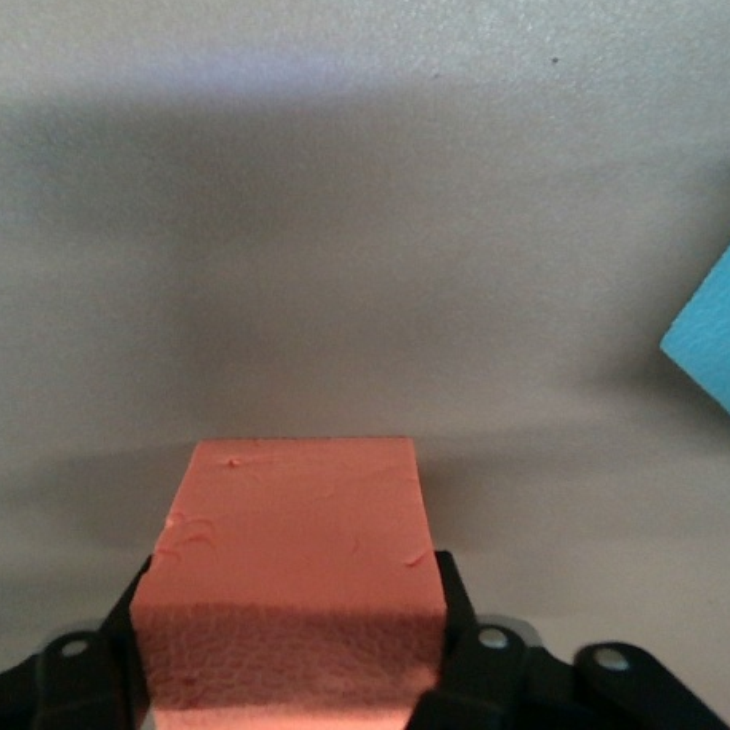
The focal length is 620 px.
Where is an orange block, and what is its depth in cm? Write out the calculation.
Position in the image: (290, 611)
Opposite edges: (141, 584), (440, 584)
Size in the image = 440 − 141 = 299 px
Physical size ≈ 5.7 cm
Depth = focal length × physical size / size in the image = 620 × 5.7 / 299 = 11.8 cm
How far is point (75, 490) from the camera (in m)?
0.178
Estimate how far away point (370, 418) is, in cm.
16.5
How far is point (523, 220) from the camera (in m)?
0.143
